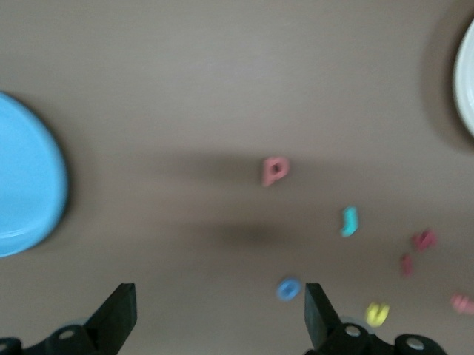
To line up on the blue plate at (33, 177), the camera view shows the gripper should go up.
In the left-right direction, the blue plate at (33, 177) is displaced from the claw by 23.0 cm left.
